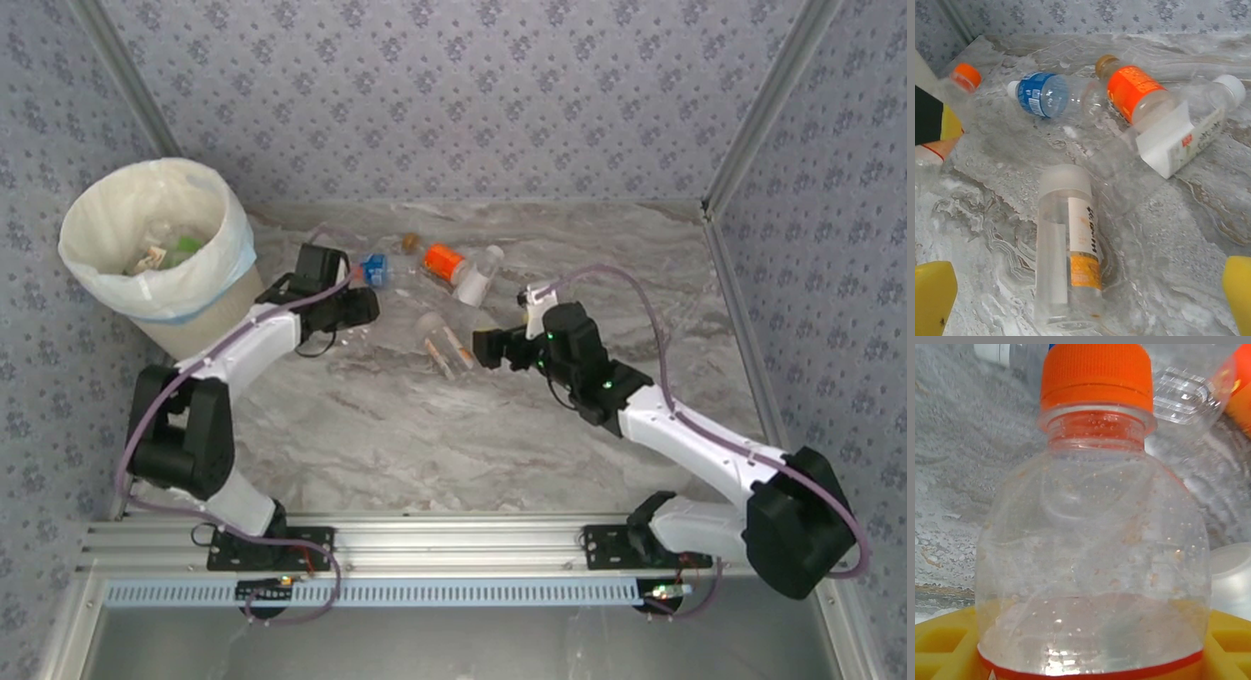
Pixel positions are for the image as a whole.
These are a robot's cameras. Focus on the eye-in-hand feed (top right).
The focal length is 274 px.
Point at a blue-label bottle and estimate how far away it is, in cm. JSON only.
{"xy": [1046, 94], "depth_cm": 37.7}
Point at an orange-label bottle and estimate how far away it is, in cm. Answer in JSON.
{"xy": [1137, 94], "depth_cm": 31.6}
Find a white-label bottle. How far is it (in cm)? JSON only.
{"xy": [1191, 133], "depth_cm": 26.9}
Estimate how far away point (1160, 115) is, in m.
0.31
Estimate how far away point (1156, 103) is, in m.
0.31
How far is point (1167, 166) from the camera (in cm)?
28.2
